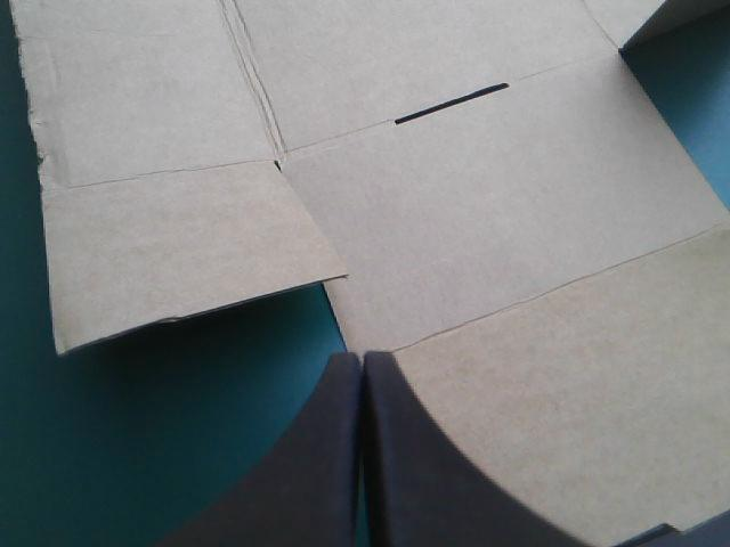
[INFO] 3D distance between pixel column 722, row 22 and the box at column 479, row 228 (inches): 6.9
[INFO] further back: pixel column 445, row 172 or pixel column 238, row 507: pixel column 445, row 172
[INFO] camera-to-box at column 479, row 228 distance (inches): 9.3
